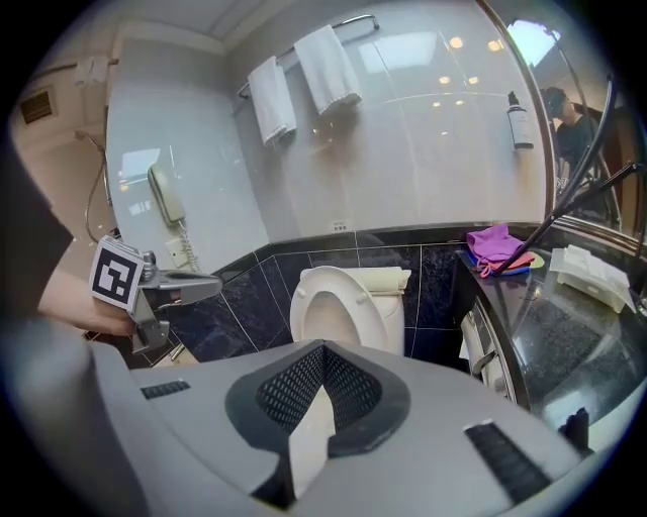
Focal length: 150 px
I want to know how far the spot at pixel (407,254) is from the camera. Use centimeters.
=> 50.4 centimeters
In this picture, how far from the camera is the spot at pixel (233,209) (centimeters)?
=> 59.3 centimeters
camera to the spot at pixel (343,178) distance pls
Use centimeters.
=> 48.4 centimeters
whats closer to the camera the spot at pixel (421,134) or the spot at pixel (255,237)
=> the spot at pixel (421,134)
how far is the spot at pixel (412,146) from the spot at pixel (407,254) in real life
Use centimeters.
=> 35.2 centimeters
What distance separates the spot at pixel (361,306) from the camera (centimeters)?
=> 40.8 centimeters
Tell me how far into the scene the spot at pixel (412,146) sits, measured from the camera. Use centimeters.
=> 34.9 centimeters
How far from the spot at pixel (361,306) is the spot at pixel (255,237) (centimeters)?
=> 58.1 centimeters
